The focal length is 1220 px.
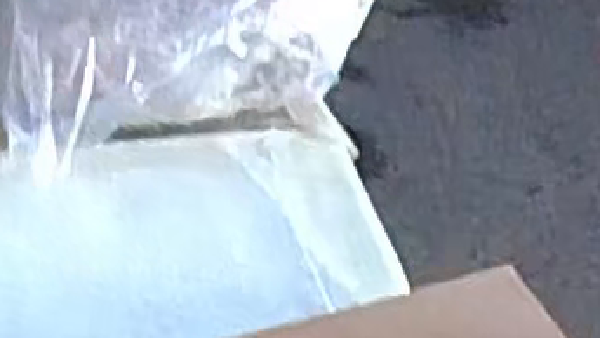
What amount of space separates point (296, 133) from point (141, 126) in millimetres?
58

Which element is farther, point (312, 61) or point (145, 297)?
point (312, 61)

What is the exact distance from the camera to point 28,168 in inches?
16.18

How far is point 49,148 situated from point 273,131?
8.7 centimetres

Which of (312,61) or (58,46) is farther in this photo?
(312,61)

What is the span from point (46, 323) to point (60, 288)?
0.045ft

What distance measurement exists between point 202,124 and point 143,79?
41mm

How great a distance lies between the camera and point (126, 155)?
1.424 ft

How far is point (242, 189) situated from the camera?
43.1cm

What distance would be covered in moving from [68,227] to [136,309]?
0.041 m

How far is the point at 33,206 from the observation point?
0.409m

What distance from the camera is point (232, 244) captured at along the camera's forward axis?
41.5cm

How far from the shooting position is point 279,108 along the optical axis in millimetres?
455

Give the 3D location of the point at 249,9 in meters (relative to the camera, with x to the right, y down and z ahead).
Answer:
(-0.017, -0.055, 0.419)

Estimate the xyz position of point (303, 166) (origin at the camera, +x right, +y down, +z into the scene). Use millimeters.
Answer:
(1, -1, 445)

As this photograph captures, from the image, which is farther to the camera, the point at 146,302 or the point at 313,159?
the point at 313,159

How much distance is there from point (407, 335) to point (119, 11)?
144 mm

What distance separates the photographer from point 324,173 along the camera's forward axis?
0.445 m

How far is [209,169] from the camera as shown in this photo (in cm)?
43.7

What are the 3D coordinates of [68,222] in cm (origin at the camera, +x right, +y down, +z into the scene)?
(-7.8, 1.8, 40.9)

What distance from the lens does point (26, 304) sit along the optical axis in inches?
15.04
